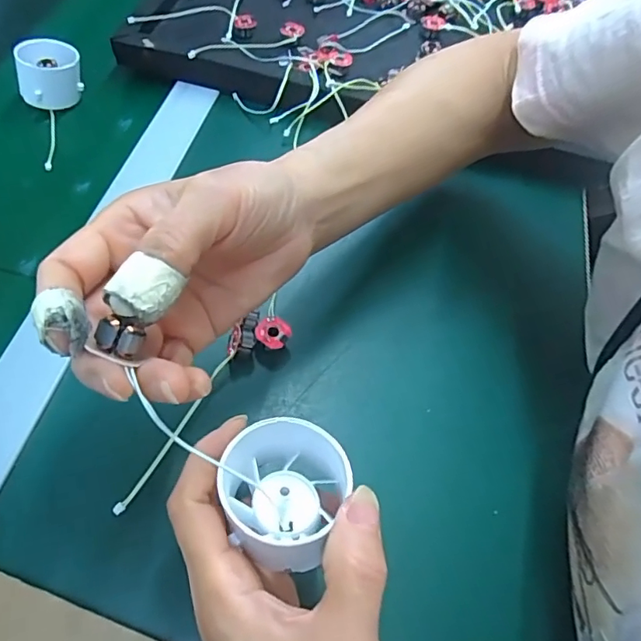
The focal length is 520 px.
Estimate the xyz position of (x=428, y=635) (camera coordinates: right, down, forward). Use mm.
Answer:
(43, 138, 242)

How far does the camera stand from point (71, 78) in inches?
15.16

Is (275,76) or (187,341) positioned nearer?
(187,341)

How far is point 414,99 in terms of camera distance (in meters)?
0.283

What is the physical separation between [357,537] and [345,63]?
391 mm

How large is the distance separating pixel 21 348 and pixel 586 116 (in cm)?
32.6

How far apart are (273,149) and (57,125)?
18.2cm

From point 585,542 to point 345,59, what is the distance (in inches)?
15.05

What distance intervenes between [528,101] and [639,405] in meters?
0.164

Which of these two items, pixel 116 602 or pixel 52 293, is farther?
pixel 116 602

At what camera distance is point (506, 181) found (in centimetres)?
42.9

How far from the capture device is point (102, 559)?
23.0 centimetres

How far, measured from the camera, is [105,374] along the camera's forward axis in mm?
148

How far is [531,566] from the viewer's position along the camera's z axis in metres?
0.274

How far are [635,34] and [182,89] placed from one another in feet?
1.036

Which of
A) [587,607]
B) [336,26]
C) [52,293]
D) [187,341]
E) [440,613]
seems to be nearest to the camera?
[52,293]

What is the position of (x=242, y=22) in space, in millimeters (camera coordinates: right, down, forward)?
(-76, -264, 445)

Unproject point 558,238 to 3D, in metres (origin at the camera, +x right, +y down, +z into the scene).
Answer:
(0.164, -0.060, 0.416)

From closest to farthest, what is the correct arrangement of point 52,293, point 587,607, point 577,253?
point 52,293 < point 587,607 < point 577,253

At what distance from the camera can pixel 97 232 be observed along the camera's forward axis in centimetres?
17.5

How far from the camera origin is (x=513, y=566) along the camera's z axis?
0.893ft

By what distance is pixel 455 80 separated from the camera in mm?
295

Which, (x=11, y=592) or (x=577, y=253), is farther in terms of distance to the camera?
(x=577, y=253)
